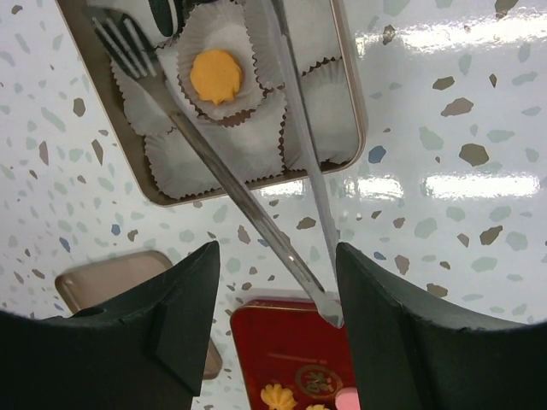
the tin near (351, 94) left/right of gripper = right
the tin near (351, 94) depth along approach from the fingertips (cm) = 13.6
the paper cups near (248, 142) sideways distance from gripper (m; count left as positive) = 0.026
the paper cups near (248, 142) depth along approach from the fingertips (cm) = 14.8
